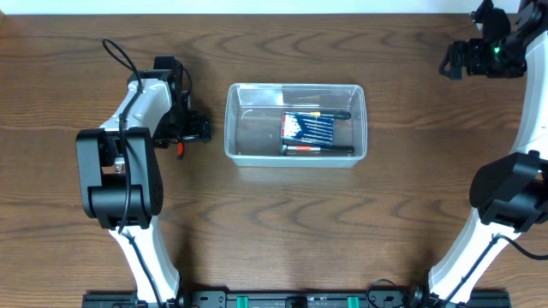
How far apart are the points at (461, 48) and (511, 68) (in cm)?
9.5
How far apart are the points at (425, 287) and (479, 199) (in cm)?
23.9
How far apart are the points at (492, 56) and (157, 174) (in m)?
0.58
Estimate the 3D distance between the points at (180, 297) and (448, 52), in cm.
66.4
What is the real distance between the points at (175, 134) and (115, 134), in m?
0.32
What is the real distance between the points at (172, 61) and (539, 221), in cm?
67.9
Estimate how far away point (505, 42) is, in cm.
63.2
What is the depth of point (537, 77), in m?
0.52
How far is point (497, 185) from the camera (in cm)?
50.0
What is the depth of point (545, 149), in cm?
47.7
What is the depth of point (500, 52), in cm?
64.7
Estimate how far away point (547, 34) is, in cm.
51.2
